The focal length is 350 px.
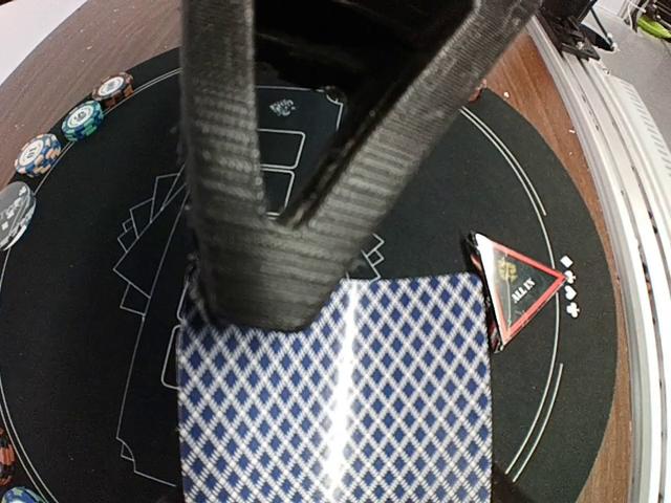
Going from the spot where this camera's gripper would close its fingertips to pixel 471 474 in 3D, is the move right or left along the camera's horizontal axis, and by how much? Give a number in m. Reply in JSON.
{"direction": "right", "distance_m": 0.024}

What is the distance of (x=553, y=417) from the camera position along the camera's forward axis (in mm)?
156

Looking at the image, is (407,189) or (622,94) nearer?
(407,189)

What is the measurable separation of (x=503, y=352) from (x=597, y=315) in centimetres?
7.6

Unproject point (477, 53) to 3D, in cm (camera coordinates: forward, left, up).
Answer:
(4.6, -2.1, 3.3)

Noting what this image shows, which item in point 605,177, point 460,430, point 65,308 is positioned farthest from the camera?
point 605,177

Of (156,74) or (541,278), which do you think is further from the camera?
(156,74)

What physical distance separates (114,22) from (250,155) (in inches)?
20.21

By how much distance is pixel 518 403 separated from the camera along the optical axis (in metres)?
0.160

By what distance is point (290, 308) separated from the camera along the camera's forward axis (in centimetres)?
4.9

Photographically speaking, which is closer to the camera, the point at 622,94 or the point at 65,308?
the point at 65,308

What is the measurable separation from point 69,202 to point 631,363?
0.402m

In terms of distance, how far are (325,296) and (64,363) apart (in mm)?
198

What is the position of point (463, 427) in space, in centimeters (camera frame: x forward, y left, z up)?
(6.1, -2.3, -3.2)

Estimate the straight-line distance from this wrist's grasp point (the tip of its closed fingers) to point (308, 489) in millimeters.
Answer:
41

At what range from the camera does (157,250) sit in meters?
0.188

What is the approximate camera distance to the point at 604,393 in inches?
6.32

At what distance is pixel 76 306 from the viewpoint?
0.170 meters

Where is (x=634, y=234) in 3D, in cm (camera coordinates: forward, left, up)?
(21.5, -23.0, 2.2)

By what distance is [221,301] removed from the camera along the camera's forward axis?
0.149 ft

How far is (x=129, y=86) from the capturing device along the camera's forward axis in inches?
9.71

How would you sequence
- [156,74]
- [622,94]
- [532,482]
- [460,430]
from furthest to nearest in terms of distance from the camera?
1. [622,94]
2. [156,74]
3. [532,482]
4. [460,430]

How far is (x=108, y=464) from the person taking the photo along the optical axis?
135 millimetres

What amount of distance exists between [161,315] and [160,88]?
206 millimetres

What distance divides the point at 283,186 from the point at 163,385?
0.133 metres

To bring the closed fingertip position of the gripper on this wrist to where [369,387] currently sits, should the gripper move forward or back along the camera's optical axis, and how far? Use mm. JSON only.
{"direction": "back", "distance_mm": 32}

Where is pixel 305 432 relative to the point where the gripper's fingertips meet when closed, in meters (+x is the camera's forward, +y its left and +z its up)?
(-0.036, 0.008, 0.023)
